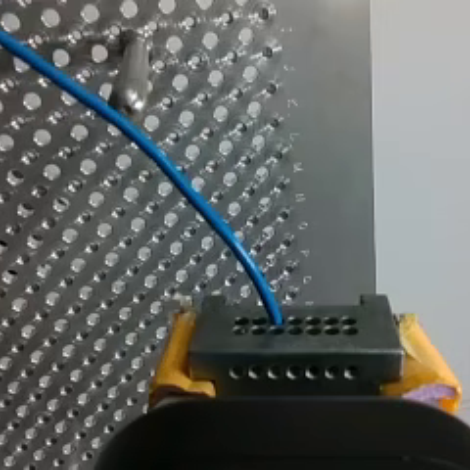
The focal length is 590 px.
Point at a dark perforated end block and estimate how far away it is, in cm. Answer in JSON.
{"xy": [331, 353], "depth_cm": 11.0}
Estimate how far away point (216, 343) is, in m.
0.114
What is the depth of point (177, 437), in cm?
7.7
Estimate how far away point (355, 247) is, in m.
0.402
